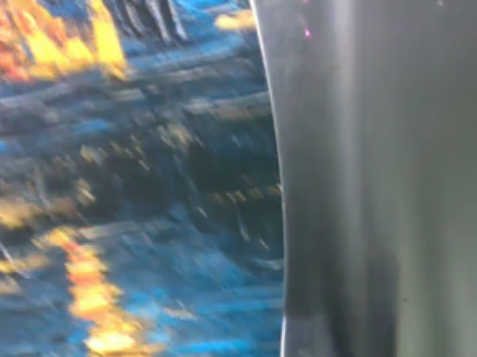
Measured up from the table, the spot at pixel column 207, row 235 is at 0.0 centimeters.
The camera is 22.8 centimeters above the table.
